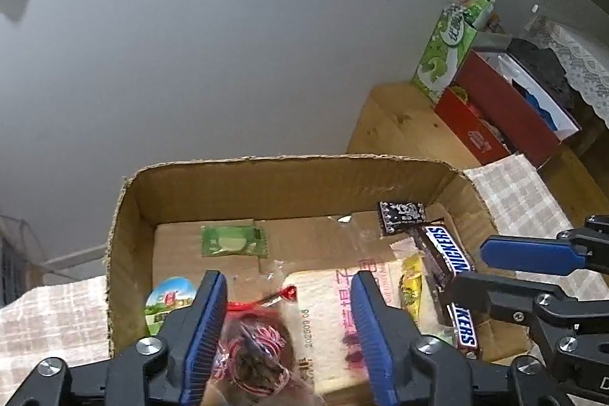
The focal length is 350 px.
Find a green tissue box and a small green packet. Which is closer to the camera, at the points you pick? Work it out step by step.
Green tissue box: at (451, 41), depth ≈ 72.9 cm
Small green packet: at (234, 240), depth ≈ 24.9 cm
Depths: 24.9 < 72.9
Closer: small green packet
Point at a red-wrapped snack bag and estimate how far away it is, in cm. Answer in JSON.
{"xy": [256, 351], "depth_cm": 16.4}
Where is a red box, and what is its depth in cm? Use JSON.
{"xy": [498, 115], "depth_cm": 68.4}
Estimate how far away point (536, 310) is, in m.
0.101
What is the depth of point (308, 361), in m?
0.177
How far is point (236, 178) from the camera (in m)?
0.234
